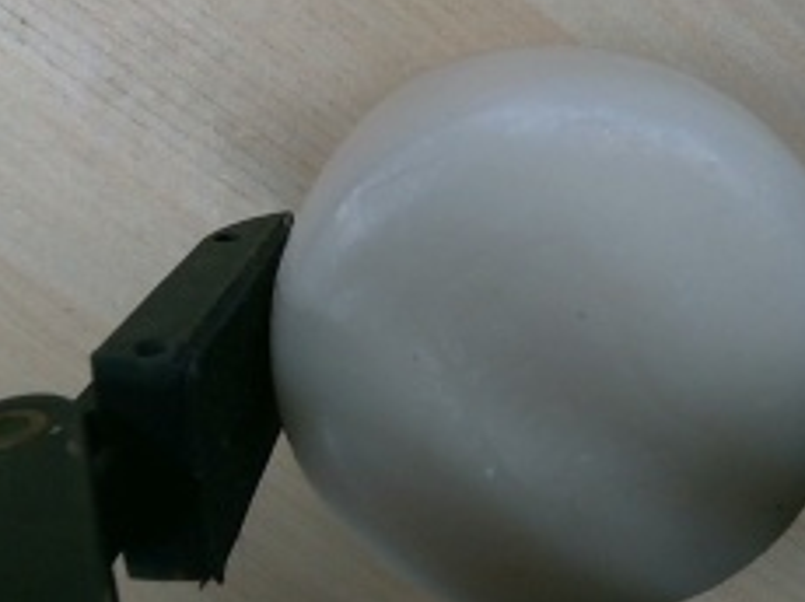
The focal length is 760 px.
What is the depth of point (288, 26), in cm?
11.3
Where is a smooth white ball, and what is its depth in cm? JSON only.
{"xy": [568, 320], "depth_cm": 7.4}
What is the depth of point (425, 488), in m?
0.080
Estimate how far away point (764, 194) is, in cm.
7.5
